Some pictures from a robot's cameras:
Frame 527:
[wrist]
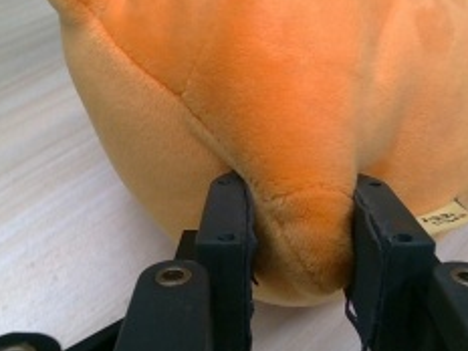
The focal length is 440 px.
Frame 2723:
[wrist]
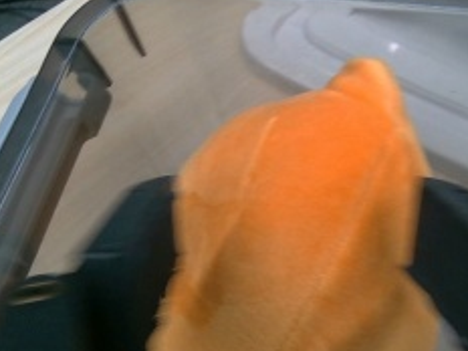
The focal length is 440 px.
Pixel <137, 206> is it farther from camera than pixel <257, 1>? no
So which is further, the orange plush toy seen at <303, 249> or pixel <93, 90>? pixel <93, 90>
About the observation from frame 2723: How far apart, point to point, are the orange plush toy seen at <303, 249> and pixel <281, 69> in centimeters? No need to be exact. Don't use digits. twenty-one centimetres
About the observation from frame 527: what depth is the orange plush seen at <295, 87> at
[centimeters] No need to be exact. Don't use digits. nine centimetres
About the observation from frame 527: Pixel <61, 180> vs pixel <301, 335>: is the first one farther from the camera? yes
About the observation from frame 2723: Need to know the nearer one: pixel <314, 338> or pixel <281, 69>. pixel <314, 338>
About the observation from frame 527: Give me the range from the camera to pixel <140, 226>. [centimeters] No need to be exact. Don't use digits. seventeen centimetres
